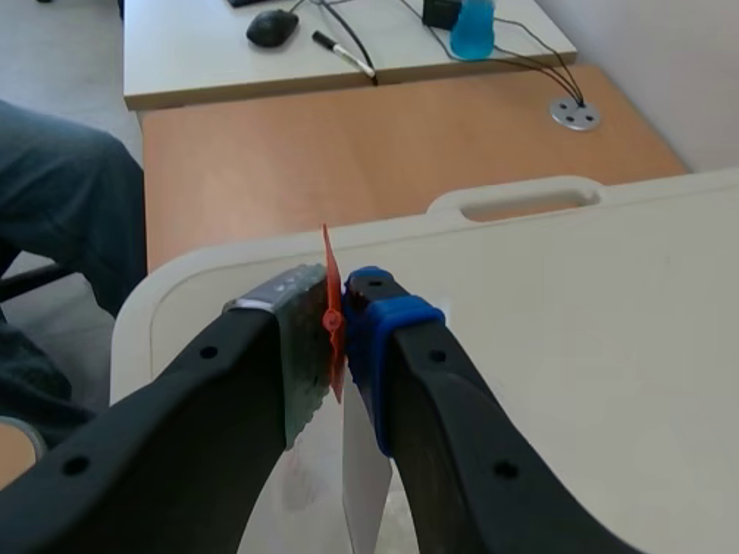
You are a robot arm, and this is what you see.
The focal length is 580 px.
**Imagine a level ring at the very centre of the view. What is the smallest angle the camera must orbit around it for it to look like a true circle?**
37°.

